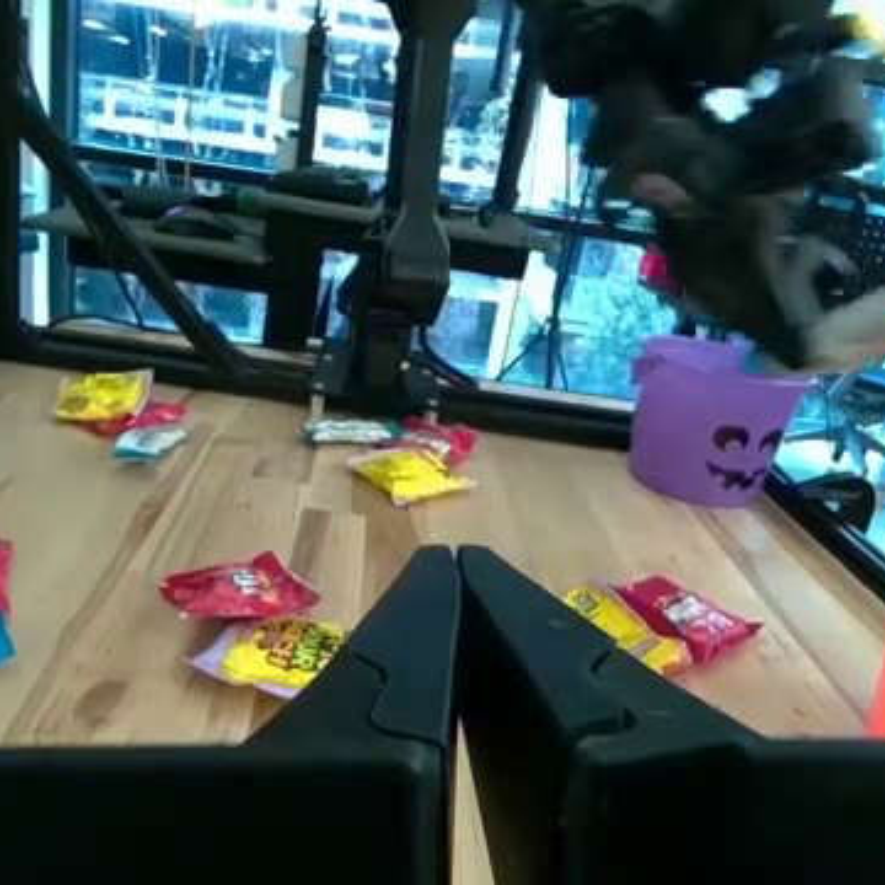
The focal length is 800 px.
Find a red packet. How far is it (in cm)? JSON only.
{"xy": [254, 588], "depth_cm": 40.5}
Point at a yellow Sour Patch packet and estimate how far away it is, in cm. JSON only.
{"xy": [102, 397], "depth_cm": 65.2}
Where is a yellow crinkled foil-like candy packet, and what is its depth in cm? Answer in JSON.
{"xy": [269, 652], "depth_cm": 37.5}
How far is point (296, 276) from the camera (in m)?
1.160
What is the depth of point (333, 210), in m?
1.129
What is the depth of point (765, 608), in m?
0.516
